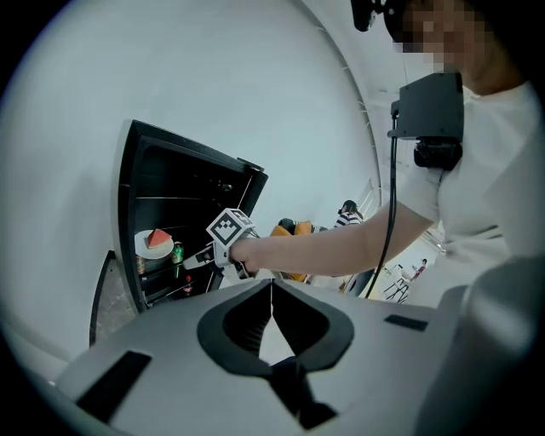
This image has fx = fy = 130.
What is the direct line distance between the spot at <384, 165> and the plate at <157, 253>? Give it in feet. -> 13 feet.
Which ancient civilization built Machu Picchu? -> Machu Picchu was built by the Inca civilization.
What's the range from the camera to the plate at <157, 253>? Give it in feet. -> 1 foot.
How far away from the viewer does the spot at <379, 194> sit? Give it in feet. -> 13 feet.
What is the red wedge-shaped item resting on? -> It is resting on a white plate.
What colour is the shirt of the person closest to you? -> The shirt is white.
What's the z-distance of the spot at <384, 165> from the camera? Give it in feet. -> 8 feet.
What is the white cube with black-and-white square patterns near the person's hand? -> A fiducial marker cube
